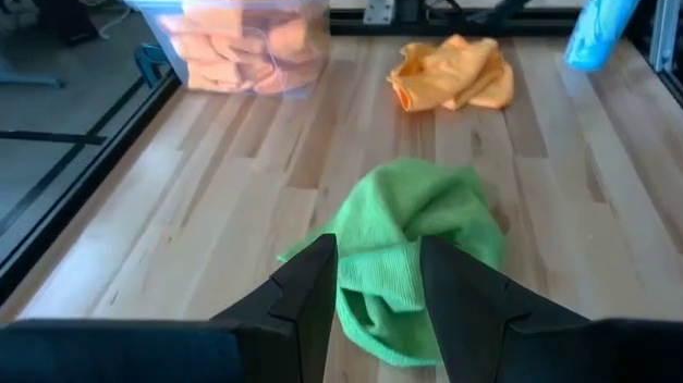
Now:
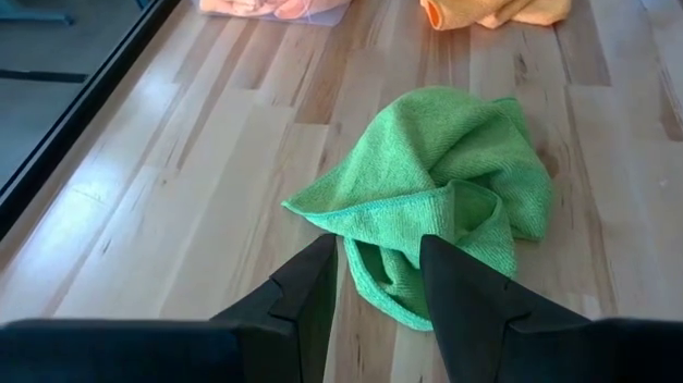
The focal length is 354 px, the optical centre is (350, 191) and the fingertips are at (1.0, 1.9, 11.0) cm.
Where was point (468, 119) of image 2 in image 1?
[435, 185]
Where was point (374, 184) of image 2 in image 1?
[357, 240]
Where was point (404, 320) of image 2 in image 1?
[386, 357]
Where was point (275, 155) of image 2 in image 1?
[270, 214]
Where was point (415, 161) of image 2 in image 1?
[391, 220]
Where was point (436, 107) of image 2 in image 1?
[408, 175]
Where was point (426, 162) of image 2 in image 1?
[400, 221]
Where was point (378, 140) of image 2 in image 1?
[360, 203]
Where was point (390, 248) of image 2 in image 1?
[372, 294]
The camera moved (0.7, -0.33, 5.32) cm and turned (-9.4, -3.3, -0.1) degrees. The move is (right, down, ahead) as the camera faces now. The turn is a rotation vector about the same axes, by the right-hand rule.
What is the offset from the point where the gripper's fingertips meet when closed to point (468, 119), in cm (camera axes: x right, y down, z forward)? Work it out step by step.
Same point in image 1: (435, 185)
Lens distortion: small, but the parallax is too slight for a reliable depth
Depth ≈ 27.6 cm
Right of the camera = (x - centre x) * depth / focal length = (468 - 350) * 27.6 / 354 = 9.2 cm
Down from the camera = (y - centre y) * depth / focal length = (119 - 191) * 27.6 / 354 = -5.6 cm
From the fingertips = (right, down, depth) - fingertips = (9.2, -5.6, 27.6) - (1.0, 1.9, 11.0) = (8.2, -7.5, 16.6) cm
Between the fingers? no
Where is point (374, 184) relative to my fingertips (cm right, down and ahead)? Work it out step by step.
Same point in image 1: (357, 240)
Lens distortion: small
Corrected for the turn = (357, 240) rotated by (9.4, 3.3, 0.1) degrees = (377, 182)
Disparity in x = 377 - 374 = 3 px, too small to triangulate
Depth ≈ 26.6 cm
Right of the camera = (x - centre x) * depth / focal length = (374 - 350) * 26.6 / 354 = 1.8 cm
Down from the camera = (y - centre y) * depth / focal length = (184 - 191) * 26.6 / 354 = -0.5 cm
From the fingertips = (right, down, depth) - fingertips = (1.8, -0.5, 26.6) - (1.0, 1.9, 11.0) = (0.8, -2.4, 15.6) cm
Between the fingers? no
